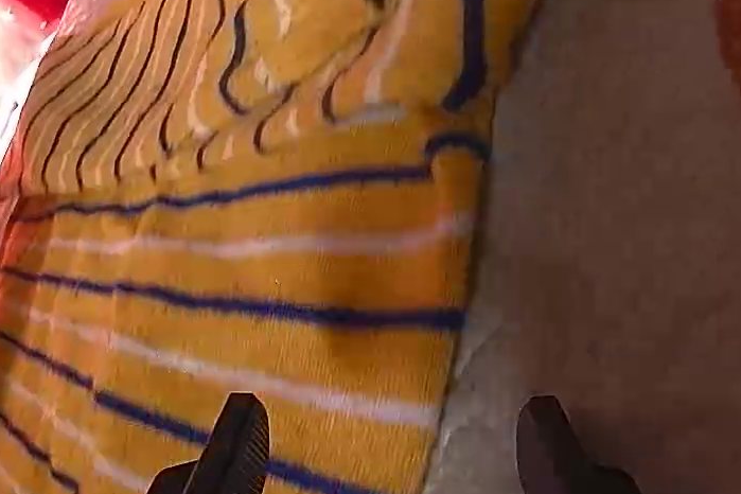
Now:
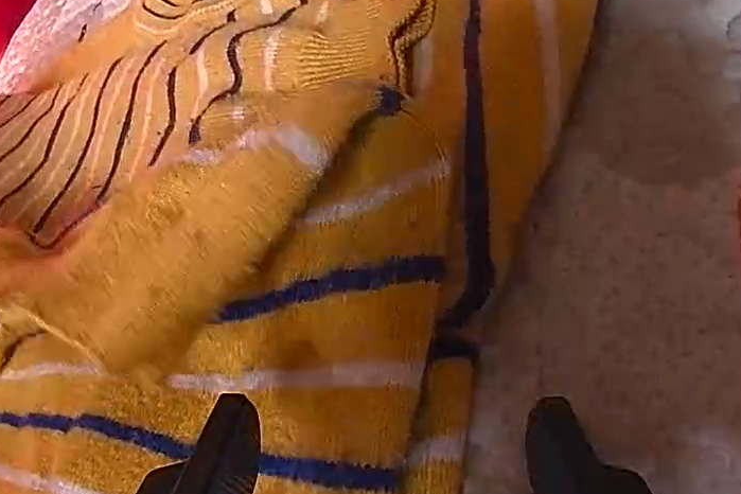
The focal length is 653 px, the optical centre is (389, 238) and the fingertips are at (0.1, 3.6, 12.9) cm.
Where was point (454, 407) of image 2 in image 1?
[461, 193]
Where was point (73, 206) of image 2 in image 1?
[134, 109]
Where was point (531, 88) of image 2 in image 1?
out of view
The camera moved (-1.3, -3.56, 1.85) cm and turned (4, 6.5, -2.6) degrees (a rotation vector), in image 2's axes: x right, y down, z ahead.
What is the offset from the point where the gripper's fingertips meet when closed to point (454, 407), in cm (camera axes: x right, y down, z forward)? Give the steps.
In image 1: (461, 193)
Lens distortion: small
Corrected for the turn = (461, 193) rotated by (-4, -6.5, 2.6) degrees = (387, 240)
Parallax in y = 240 - 407 = -167 px
Pixels from centre = 240 - 238 = 2 px
Depth = (focal length * move down - pixels from centre * move ahead) / parallax = (653 * (-3.56) - 2 * 1.85) / (-167) = (-2324.68 - 3.7) / (-167) = -2328.38 / (-167) = 13.9 cm
Right of the camera = (x - centre x) * depth / focal length = (454 - 389) * 13.9 / 653 = 1.4 cm
Down from the camera = (y - centre y) * depth / focal length = (407 - 238) * 13.9 / 653 = 3.6 cm
Offset = (right, down, depth) - fingertips = (1.4, 3.6, 13.9) - (0.1, 3.6, 12.9) = (1.3, 0.0, 1.0) cm
Between the fingers? maybe
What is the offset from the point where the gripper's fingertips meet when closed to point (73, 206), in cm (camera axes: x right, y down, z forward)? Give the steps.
In image 1: (134, 109)
Lens distortion: too large to triangulate
Depth by eye ~ 27.4 cm
Right of the camera ~ -14.4 cm
Down from the camera ~ -1.5 cm
Offset = (right, down, depth) - fingertips = (-14.4, -1.5, 27.4) - (0.1, 3.6, 12.9) = (-14.5, -5.1, 14.5) cm
Between the fingers? no
